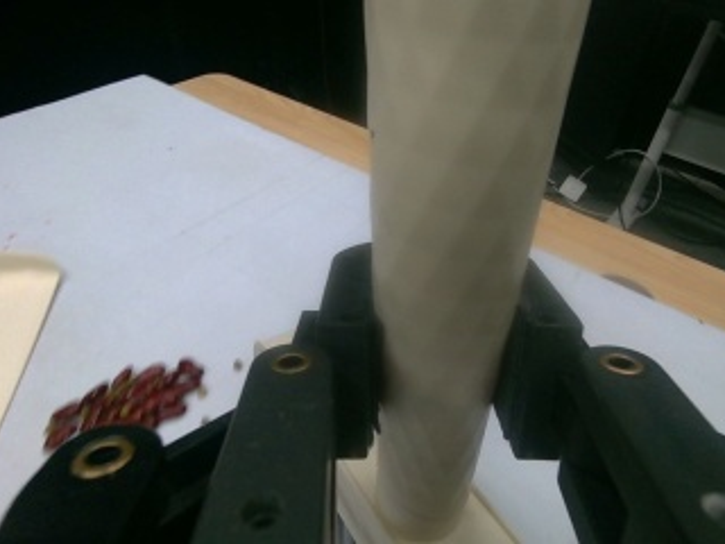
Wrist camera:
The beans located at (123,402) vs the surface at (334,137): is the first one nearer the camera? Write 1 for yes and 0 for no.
1
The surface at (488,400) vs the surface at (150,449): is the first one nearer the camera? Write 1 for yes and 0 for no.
0
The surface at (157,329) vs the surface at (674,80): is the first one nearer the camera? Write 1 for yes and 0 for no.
1
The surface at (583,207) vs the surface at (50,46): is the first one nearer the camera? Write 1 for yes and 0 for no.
0
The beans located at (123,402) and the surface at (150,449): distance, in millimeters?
219 millimetres.
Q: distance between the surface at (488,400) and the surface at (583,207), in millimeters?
1695 millimetres.
